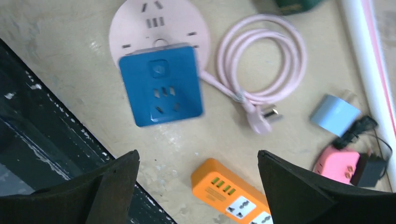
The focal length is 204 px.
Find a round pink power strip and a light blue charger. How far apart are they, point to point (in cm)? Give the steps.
Round pink power strip: pixel (140, 23), depth ≈ 19.1 cm
Light blue charger: pixel (334, 114), depth ≈ 25.4 cm
Offset across the image ≈ 24.3 cm
Depth offset = 25.4 - 19.1 = 6.3 cm
Straight-line distance = √(offset across the image² + depth offset²) = √(24.3² + 6.3²) = 25.1 cm
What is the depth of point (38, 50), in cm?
21.6
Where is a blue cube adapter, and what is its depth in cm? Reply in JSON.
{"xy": [160, 84], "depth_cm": 15.6}
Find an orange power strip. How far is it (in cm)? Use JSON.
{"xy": [229, 193], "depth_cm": 28.1}
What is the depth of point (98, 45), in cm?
22.1
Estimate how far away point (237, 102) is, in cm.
26.3
